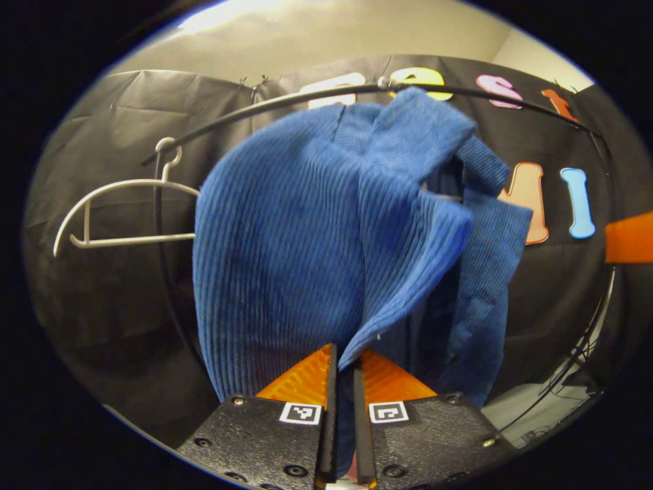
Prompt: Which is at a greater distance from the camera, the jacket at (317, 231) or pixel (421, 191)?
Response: jacket at (317, 231)

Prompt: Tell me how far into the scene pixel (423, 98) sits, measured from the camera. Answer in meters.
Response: 0.092

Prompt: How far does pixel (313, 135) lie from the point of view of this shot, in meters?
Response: 0.116

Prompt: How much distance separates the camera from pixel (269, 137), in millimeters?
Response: 111

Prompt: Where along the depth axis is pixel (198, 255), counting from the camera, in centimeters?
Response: 9.3

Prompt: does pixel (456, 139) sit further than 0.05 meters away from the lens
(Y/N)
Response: Y.

